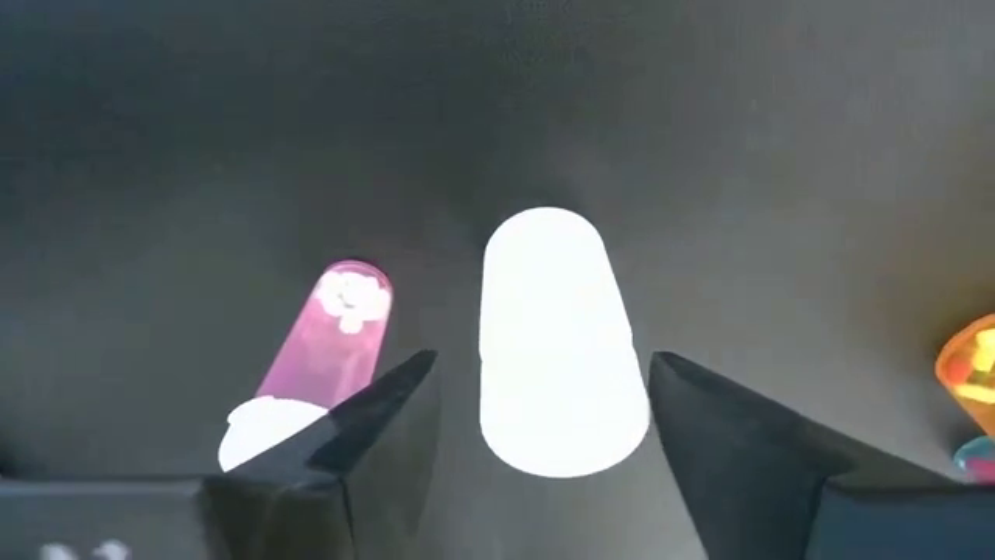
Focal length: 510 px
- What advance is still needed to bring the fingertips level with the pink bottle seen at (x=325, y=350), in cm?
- 1.1 cm.
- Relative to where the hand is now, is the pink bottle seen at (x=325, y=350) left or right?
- Left.
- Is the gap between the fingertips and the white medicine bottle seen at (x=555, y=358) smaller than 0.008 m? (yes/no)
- No.
